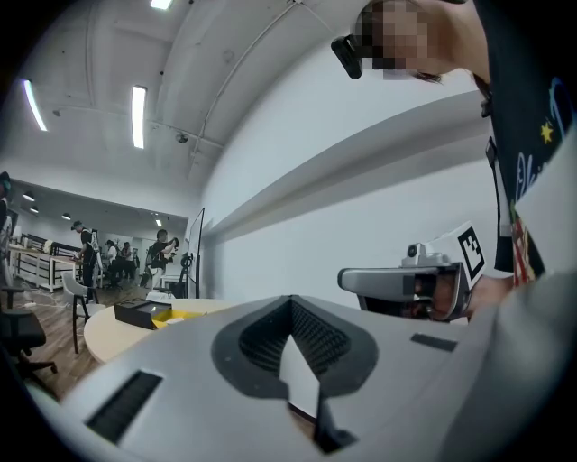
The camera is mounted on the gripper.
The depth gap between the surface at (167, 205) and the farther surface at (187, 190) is 0.39 m.
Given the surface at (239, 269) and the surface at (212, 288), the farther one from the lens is the surface at (212, 288).
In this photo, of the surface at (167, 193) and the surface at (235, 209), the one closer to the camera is the surface at (235, 209).
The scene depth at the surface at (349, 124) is 0.43 m.
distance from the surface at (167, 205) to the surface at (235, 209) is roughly 2.89 m
